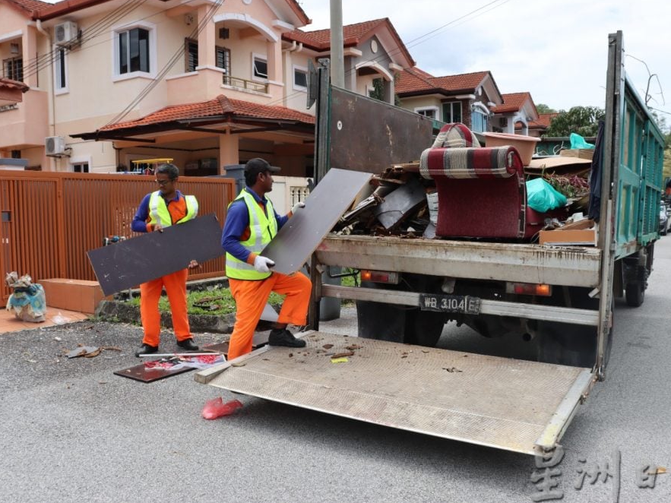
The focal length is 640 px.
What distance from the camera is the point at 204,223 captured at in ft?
19.9

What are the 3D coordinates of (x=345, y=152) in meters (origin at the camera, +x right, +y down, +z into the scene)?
(0.09, -0.86, 5.58)

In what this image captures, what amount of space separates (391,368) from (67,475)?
2.06m

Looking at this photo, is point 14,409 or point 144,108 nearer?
point 14,409

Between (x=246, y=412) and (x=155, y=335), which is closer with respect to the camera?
(x=246, y=412)

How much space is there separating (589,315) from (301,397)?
6.13 ft

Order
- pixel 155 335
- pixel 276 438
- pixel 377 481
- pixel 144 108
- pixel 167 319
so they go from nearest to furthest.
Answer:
pixel 377 481
pixel 276 438
pixel 155 335
pixel 167 319
pixel 144 108

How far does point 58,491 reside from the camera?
316cm

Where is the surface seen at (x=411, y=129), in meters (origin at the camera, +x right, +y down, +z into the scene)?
(0.78, -1.25, 6.62)

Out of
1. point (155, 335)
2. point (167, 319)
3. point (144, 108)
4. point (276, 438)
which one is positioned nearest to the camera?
point (276, 438)

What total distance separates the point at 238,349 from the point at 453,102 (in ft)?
88.9

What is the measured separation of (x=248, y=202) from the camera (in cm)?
471

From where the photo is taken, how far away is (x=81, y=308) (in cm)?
764

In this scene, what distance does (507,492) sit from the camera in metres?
3.13

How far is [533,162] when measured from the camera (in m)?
5.77

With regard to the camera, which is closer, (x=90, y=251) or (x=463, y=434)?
(x=463, y=434)

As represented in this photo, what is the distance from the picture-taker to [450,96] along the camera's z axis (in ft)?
96.9

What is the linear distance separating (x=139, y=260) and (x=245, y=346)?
165 centimetres

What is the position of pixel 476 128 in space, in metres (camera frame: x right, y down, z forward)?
(6.81, -5.95, 30.99)

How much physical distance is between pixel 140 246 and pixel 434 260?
281cm

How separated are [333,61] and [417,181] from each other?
5.46m

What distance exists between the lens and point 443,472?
3371mm

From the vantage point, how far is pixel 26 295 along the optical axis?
7.15 metres
